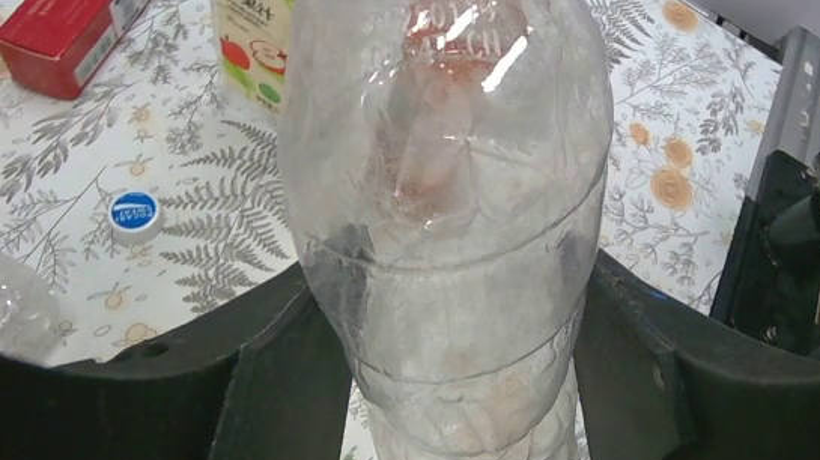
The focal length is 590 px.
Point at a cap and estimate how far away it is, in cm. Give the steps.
Location: (136, 214)
Endpoints: (109, 218), (161, 218)
Size in pixels = 161 - 109 = 52 px
True size ≈ 3.0 cm
Depth = focal length * true size / size in pixels = 590 * 3.0 / 52 = 34.0 cm
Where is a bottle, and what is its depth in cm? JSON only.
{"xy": [446, 130], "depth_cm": 7.4}
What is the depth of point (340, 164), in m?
0.077
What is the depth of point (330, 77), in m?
0.076
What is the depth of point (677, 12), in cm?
61.8
